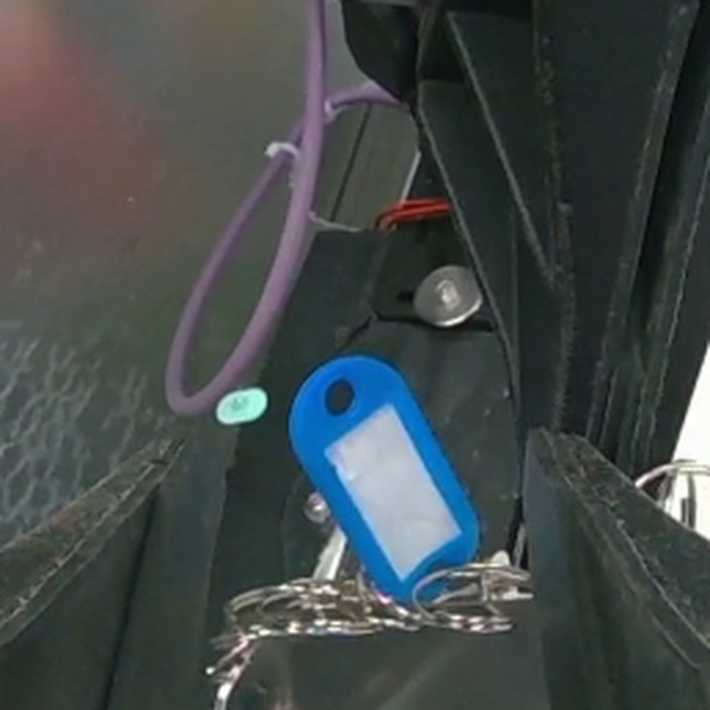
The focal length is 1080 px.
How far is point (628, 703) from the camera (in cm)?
8.4
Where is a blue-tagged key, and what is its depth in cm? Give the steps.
Pixel: (372, 455)
Edges: (329, 505), (435, 441)
Size in the image = √((435 − 329)² + (505 − 441)²) = 124 px
True size ≈ 2.1 cm
Distance = focal length × true size / size in the image = 1080 × 2.1 / 124 = 18.3 cm
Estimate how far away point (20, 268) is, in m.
0.56
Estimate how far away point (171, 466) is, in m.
0.13
